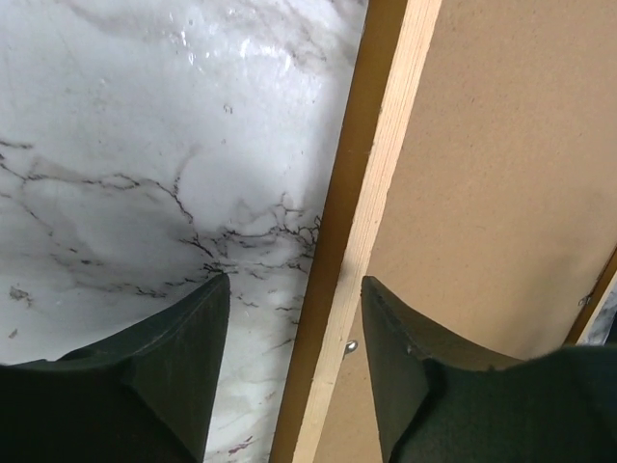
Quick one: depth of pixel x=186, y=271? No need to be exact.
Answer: Approximately 14 cm.
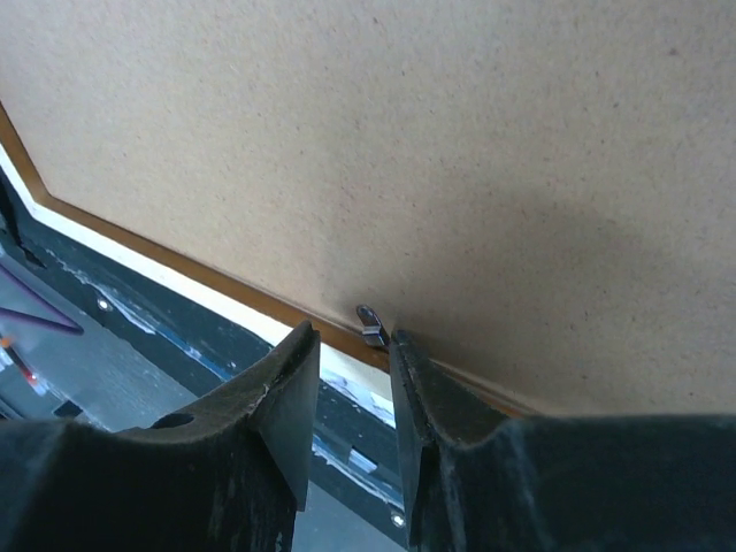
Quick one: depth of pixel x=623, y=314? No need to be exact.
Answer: Approximately 10 cm.
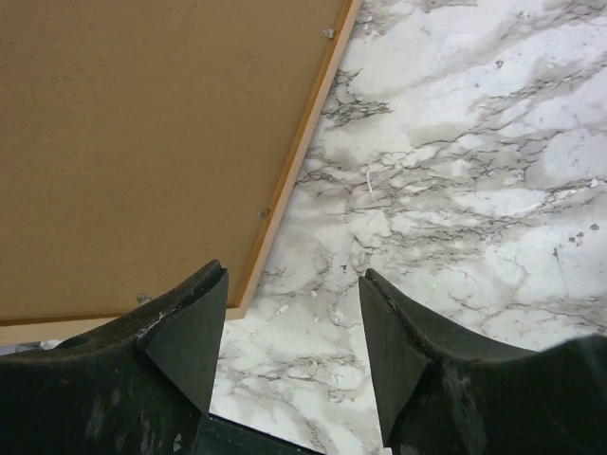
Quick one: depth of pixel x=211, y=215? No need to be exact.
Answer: Approximately 35 cm.
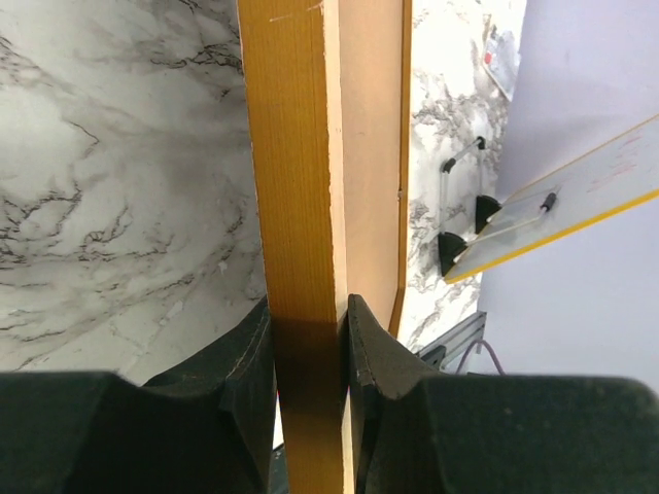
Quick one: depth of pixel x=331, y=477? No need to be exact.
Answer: Approximately 14 cm.
